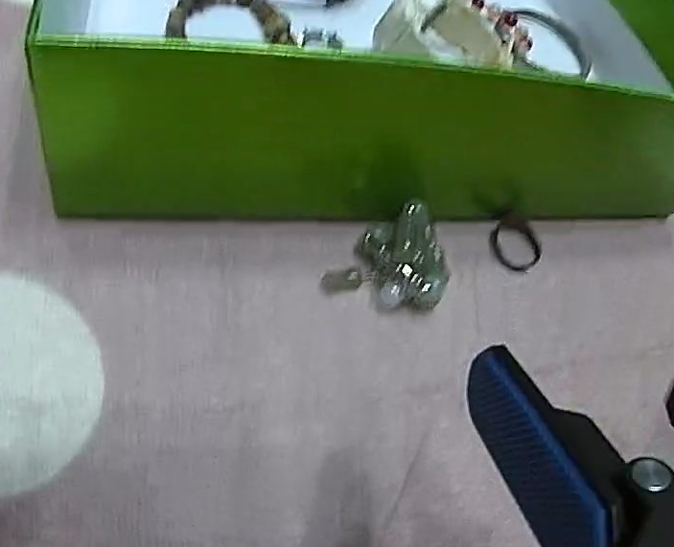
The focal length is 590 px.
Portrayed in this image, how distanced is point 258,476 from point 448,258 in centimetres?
10.2

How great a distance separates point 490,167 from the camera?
0.624 ft

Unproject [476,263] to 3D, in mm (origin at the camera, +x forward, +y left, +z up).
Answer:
(212, -51, 3)

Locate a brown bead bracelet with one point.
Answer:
(222,11)

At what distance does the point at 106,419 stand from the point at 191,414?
0.92 inches

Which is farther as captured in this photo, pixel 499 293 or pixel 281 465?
pixel 499 293

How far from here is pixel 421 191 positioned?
0.195 metres

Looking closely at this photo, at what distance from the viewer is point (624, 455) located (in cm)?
19.0

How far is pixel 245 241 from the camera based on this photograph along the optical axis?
0.190m

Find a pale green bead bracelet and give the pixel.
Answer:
(400, 261)

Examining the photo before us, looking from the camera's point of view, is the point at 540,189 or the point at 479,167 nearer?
the point at 479,167

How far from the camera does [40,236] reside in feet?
0.553

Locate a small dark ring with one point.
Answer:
[515,241]

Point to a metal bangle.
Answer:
(558, 40)

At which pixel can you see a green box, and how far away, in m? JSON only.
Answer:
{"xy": [323, 131], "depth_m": 0.159}

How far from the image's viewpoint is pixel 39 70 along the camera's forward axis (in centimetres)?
12.0

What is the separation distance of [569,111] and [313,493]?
0.446ft

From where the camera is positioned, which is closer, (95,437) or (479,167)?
(95,437)

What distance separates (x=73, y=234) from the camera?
0.566ft

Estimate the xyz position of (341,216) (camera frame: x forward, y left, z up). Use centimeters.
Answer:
(20.0, -0.2, 1.9)

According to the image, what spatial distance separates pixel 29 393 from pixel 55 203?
60mm

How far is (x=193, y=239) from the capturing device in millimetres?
185
